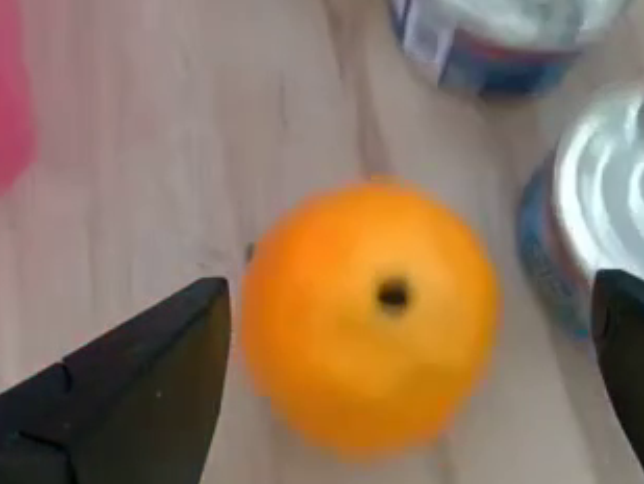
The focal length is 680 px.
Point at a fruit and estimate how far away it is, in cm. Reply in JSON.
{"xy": [367, 307], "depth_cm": 14.9}
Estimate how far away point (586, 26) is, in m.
0.223
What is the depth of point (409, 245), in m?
0.156
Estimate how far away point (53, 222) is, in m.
0.220
